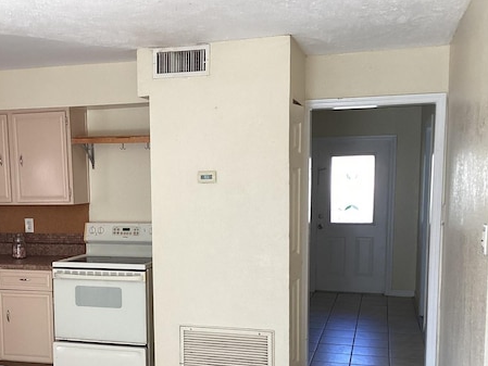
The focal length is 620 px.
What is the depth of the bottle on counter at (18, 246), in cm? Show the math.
Opposite edges: (19, 233), (19, 259)
Physical size ~ 21.3 cm
Apparent size = 259 - 233 = 26 px
Distance = focal length * physical size / apparent size = 620 * 21.3 / 26 = 507.9 cm
